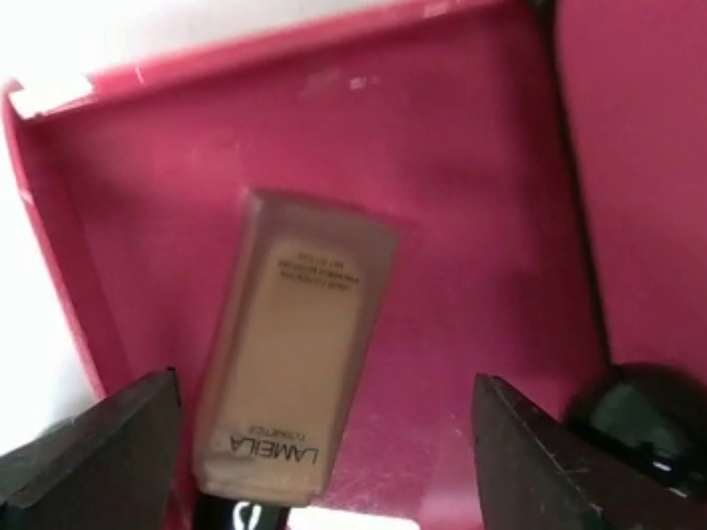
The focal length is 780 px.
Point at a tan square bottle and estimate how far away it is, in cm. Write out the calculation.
Location: (315, 264)
Opposite edges: (203, 384), (344, 420)
Size in the image = √((344 - 203)² + (420 - 384)²) = 146 px
Actual size ≈ 3.3 cm
Distance = focal length · actual size / size in the image = 780 · 3.3 / 146 = 17.6 cm
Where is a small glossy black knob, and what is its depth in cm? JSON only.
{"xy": [650, 417], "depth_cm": 13.4}
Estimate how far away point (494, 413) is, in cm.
12.7
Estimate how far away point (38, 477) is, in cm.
9.2
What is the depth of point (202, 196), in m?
0.191
